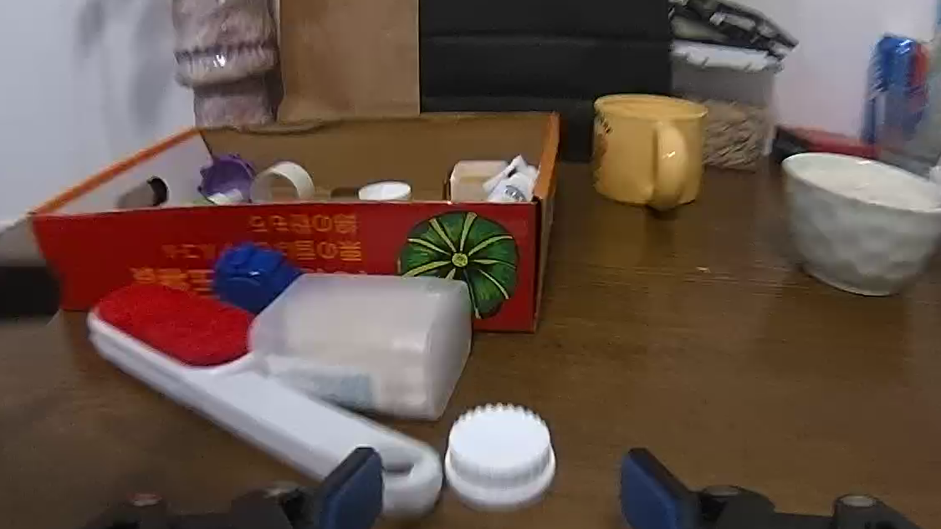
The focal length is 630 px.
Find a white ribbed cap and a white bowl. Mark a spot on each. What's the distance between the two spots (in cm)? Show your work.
White ribbed cap: pixel (499, 458), depth ≈ 21.6 cm
White bowl: pixel (866, 233), depth ≈ 32.0 cm
Offset in the image plane ≈ 23.6 cm
Depth offset = 32.0 - 21.6 = 10.4 cm
Straight-line distance = √(offset in the image plane² + depth offset²) = √(23.6² + 10.4²) = 25.8 cm
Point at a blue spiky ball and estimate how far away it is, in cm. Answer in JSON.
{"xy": [253, 275], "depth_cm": 28.5}
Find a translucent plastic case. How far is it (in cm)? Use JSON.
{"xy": [365, 343], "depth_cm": 24.8}
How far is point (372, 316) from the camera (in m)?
0.258
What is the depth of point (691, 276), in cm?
37.7
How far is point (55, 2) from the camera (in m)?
0.768
